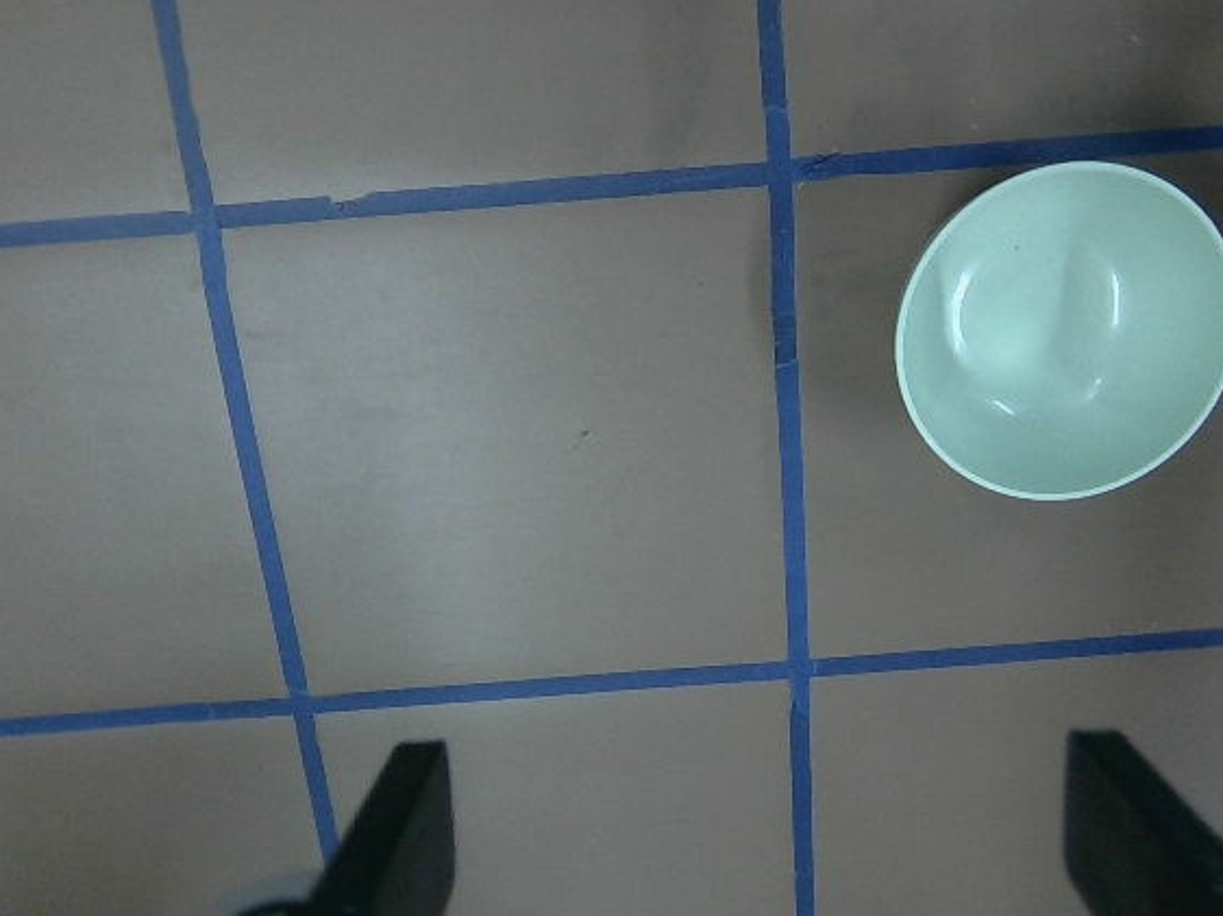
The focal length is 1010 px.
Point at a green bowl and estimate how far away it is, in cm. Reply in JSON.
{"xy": [1067, 333], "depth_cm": 44.6}
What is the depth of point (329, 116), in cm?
41.9
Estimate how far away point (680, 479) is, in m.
0.468
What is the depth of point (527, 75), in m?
0.416
